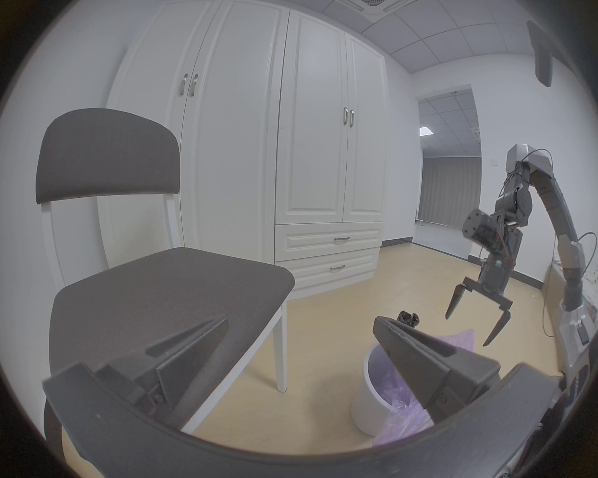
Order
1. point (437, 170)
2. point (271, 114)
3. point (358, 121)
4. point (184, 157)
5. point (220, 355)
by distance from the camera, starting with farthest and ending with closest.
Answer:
1. point (437, 170)
2. point (358, 121)
3. point (271, 114)
4. point (184, 157)
5. point (220, 355)

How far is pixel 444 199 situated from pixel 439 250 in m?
5.048

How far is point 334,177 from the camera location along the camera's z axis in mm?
811

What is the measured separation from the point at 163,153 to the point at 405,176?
98.09 inches

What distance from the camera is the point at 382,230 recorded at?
108.6 centimetres

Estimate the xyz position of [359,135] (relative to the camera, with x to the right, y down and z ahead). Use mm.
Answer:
(355, -610, 809)

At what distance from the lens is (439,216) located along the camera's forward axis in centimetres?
518.1

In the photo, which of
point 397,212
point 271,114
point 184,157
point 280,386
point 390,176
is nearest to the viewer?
point 280,386

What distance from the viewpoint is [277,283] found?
257 millimetres

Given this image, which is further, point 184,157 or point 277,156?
point 277,156

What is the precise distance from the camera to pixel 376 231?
1.049m

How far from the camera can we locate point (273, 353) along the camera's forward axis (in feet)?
1.814

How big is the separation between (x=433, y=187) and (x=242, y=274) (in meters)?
7.764

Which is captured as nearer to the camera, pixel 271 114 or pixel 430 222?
pixel 271 114

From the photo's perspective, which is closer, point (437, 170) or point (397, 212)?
point (397, 212)

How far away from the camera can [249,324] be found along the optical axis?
16.7 centimetres

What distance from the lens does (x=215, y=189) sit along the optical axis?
23.21 inches

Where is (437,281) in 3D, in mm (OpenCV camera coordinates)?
(1175, 356, 1079)

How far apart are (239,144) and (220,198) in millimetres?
235

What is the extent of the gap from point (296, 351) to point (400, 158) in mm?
2365

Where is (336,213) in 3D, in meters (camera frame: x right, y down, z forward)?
(0.208, -0.143, 0.873)

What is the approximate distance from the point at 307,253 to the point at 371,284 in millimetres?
599

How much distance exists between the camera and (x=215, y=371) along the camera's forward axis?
0.105m
